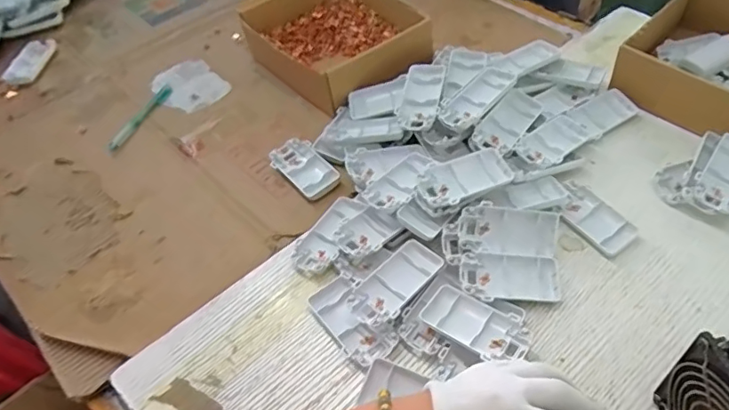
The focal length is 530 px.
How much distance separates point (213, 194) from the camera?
650 millimetres

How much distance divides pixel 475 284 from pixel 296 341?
0.572 feet

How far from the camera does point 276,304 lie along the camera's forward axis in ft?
1.747

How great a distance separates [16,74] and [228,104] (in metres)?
0.323

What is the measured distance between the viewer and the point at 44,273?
601 millimetres

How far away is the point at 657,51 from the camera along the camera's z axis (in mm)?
661

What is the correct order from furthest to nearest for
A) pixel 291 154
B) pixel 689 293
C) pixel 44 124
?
1. pixel 44 124
2. pixel 291 154
3. pixel 689 293

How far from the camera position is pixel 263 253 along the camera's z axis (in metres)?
0.581

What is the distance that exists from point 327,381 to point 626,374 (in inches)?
10.22

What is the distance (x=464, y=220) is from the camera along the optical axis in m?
0.506

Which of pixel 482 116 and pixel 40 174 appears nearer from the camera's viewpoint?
pixel 482 116

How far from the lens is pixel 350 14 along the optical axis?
2.645ft

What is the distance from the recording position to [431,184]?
532 millimetres

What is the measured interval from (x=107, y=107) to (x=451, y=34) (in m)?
0.502

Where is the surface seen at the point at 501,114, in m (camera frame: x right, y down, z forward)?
(0.155, -0.102, 0.589)

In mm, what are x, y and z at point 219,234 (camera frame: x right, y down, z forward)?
(-157, 33, 609)

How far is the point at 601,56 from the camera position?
0.694 meters

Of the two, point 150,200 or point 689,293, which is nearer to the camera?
point 689,293

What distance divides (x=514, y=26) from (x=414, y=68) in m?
0.269

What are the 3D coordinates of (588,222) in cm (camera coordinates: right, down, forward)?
(23.1, 1.8, 52.2)

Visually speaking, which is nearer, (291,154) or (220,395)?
(220,395)

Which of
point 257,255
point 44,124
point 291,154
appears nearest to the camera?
point 257,255
